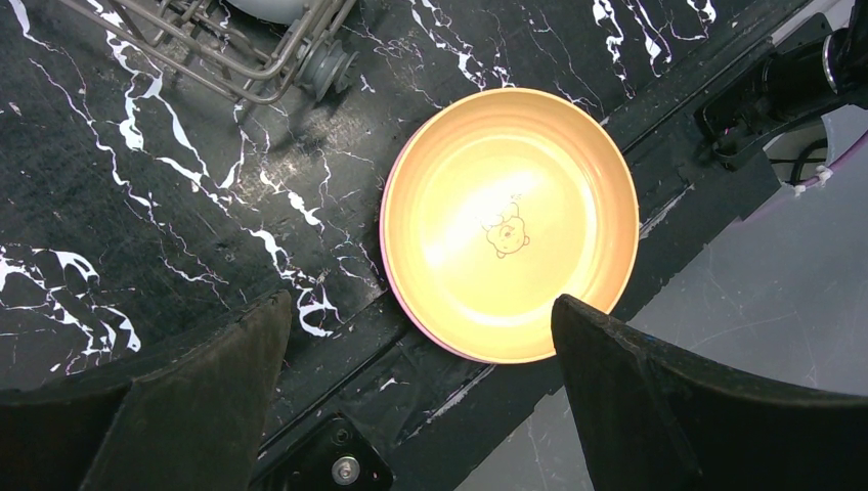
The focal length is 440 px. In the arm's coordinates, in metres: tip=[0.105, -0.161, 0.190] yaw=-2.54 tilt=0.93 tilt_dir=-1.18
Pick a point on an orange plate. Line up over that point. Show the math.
Orange plate: at (511, 210)
Spot straight below the gripper: (353, 280)
Gap right in the image: about 0.119 m
Gap up in the image: about 0.054 m
Image right, in the arm's axes = (cos(yaw), sin(yaw)) = (cos(-2.54), sin(-2.54)) = (-0.824, -0.566)
Image up, in the arm's axes = (-sin(yaw), cos(yaw)) = (0.566, -0.824)
Move = gap right * image right + gap up * image up = 0.119 * (-0.824, -0.566) + 0.054 * (0.566, -0.824) = (-0.067, -0.112) m
Goal = tip + move = (0.105, -0.161) + (-0.067, -0.112) = (0.038, -0.273) m
Distance to move = sqrt((-0.067)^2 + (-0.112)^2) = 0.131 m
Lined up already (within 0.02 m)? 0.131 >= 0.02, so no
